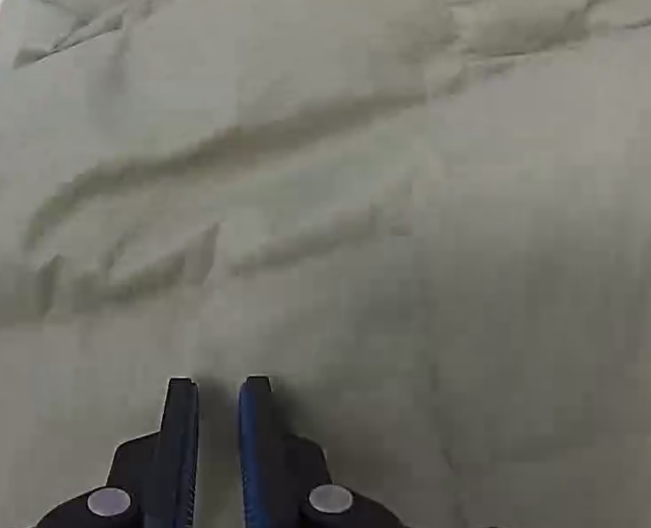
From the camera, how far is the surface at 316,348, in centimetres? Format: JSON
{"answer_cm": 12.3}

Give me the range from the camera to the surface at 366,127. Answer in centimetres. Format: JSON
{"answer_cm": 14.2}

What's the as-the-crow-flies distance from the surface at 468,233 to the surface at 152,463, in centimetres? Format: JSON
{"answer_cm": 8.3}

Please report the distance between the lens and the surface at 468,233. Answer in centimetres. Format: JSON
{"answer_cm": 12.3}

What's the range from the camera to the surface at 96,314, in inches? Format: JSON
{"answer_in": 5.5}

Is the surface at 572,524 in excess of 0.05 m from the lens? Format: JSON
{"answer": true}

